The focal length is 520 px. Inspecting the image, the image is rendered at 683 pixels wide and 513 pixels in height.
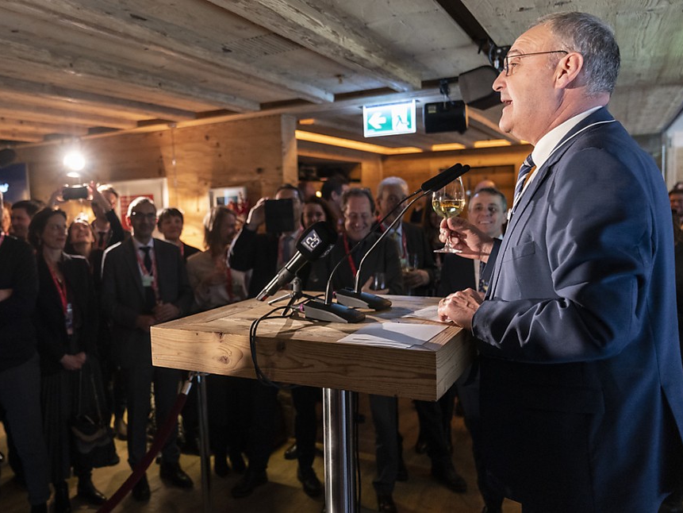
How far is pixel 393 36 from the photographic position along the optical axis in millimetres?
3287

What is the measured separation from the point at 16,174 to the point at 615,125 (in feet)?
25.3

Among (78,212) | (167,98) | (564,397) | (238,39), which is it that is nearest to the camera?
(564,397)

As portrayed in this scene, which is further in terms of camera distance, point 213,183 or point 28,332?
point 213,183

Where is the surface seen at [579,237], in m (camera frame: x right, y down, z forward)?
(0.42, -0.03, 0.93)

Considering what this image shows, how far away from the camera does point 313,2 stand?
106 inches

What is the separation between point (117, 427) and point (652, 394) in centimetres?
354

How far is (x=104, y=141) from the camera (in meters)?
6.09

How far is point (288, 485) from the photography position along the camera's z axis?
2.93m

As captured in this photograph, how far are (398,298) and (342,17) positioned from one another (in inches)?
80.3

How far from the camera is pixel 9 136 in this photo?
617 centimetres

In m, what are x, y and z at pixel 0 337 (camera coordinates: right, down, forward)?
(-1.62, 0.39, 2.48)

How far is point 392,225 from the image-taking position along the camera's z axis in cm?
121

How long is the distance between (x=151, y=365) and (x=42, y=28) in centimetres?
199

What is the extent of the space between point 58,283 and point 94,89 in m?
2.02

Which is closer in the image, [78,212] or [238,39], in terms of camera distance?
[238,39]

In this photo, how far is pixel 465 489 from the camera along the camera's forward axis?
283cm

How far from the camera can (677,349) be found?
1116 mm

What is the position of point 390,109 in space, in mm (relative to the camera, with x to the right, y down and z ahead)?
(439, -1305, 4644)

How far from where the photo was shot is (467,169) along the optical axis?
131 centimetres

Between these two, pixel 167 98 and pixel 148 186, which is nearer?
pixel 167 98

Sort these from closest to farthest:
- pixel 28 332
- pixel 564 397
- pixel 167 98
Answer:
pixel 564 397 < pixel 28 332 < pixel 167 98

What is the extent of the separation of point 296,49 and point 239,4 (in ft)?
3.58
